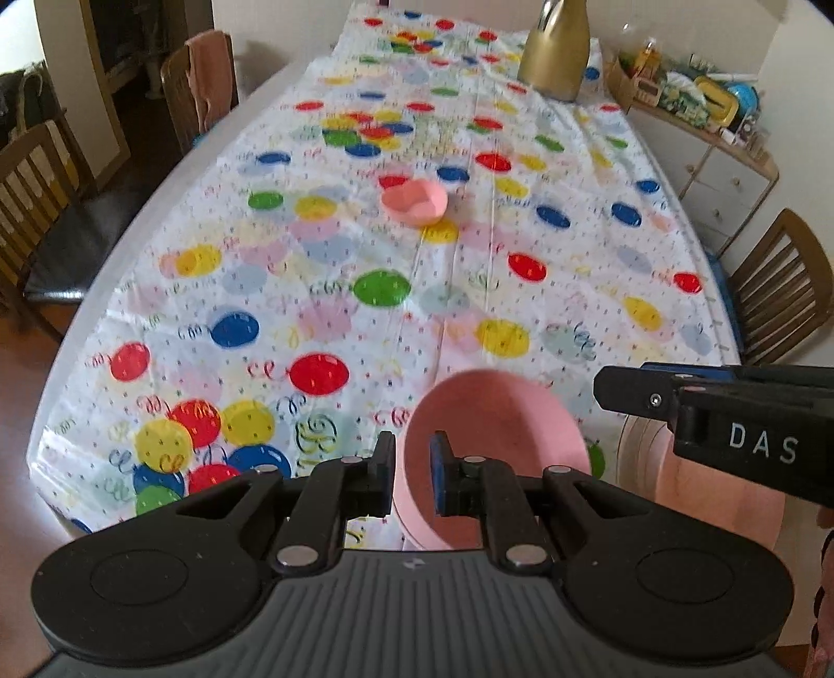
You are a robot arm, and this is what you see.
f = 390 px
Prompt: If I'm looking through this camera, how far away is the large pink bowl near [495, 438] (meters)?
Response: 0.185 meters

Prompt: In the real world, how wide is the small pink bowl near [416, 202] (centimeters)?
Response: 7.3 centimeters

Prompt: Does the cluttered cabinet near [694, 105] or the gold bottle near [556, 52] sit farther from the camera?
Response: The cluttered cabinet

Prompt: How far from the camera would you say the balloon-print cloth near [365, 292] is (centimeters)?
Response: 35.4 centimeters

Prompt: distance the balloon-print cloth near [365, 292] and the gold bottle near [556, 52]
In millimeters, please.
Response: 675 millimeters

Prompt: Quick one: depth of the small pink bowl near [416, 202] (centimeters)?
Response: 42.2 centimeters

